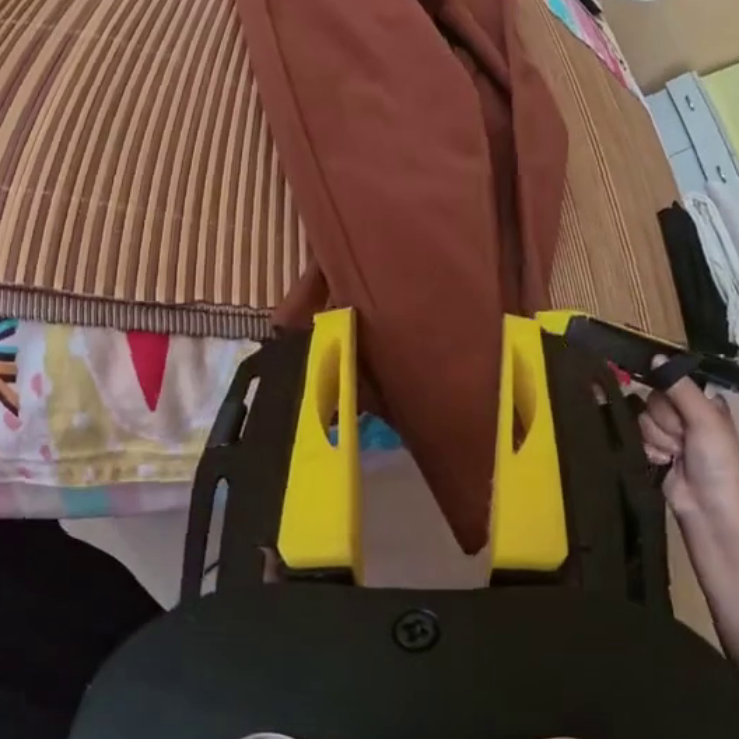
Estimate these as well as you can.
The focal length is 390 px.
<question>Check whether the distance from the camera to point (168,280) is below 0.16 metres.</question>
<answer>No.</answer>
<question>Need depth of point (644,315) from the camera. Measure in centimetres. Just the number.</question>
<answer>59.1</answer>
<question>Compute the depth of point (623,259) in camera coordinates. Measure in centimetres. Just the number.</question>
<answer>57.1</answer>
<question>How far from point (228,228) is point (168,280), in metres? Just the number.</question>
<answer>0.049</answer>
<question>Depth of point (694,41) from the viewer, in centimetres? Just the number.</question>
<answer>116.6</answer>
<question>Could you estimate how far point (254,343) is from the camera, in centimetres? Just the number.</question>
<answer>22.9</answer>
